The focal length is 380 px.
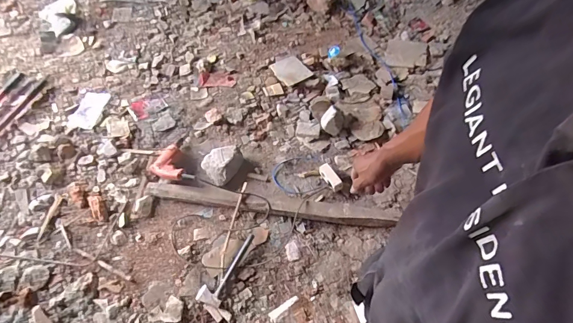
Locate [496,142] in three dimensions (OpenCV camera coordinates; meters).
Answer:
(0.137, -0.012, 0.246)

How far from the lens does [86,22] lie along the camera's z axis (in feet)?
6.597

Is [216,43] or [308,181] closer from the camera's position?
[308,181]

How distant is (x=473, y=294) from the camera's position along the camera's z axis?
0.778 feet

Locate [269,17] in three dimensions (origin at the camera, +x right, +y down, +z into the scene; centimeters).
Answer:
(-9.3, -78.1, 205.3)

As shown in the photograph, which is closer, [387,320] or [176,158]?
[387,320]

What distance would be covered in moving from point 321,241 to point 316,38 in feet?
3.719

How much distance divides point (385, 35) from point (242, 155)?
1.069m

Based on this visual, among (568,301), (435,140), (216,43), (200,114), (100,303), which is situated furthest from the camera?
(216,43)

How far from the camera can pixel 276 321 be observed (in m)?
1.238

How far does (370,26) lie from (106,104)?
4.640ft

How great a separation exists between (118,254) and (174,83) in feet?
2.738

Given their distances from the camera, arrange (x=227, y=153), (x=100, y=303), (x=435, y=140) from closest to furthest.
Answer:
1. (x=435, y=140)
2. (x=100, y=303)
3. (x=227, y=153)

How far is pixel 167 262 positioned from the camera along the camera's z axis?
4.441ft

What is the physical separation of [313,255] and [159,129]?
872mm

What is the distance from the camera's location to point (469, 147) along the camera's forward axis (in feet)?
0.896

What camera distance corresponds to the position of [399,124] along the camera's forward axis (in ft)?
5.598

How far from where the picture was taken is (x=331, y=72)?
1868 mm

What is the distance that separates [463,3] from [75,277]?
232.0 centimetres

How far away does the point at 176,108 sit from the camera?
1724 millimetres

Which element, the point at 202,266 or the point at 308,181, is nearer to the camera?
the point at 202,266

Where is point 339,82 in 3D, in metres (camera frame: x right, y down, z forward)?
(0.259, -0.381, 1.831)

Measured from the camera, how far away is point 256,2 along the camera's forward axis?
2.122 meters
